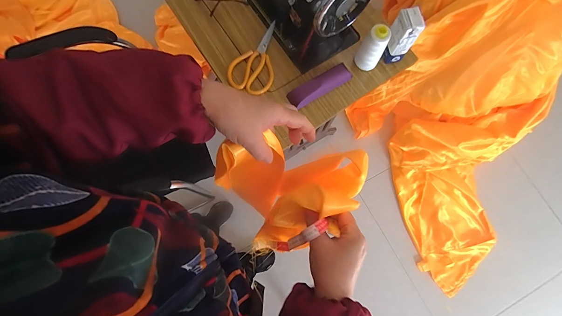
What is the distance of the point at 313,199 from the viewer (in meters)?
0.341

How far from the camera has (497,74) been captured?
35.26 inches

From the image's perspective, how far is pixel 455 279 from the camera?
1213 mm

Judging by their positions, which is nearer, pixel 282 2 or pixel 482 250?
pixel 282 2

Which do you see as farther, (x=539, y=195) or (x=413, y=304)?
(x=539, y=195)

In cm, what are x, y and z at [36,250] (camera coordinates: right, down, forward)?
(-15.2, 5.7, 16.8)

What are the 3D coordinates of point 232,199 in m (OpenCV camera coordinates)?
(-0.221, 0.189, 1.225)

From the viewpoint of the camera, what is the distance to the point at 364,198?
1304mm

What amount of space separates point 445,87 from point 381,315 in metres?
1.000

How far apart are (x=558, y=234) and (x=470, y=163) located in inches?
22.93

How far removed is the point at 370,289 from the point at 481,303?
18.53 inches

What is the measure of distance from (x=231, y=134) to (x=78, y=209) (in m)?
0.141

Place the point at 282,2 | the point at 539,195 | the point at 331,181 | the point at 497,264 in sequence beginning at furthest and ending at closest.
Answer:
the point at 539,195 → the point at 497,264 → the point at 282,2 → the point at 331,181

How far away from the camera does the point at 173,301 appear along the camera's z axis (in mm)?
224

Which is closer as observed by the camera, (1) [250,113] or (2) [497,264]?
(1) [250,113]

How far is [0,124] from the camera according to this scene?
227 millimetres

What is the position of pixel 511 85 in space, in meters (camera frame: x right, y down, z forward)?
(0.800, -0.253, 0.937)

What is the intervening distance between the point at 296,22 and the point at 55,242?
0.589 meters

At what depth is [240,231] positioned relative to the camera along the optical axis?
1.213 metres

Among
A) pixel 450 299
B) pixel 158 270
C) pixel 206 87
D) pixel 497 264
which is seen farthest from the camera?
pixel 497 264

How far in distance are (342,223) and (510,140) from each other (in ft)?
4.085

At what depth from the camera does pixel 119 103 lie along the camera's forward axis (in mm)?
250

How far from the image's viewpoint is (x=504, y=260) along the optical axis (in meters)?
1.301
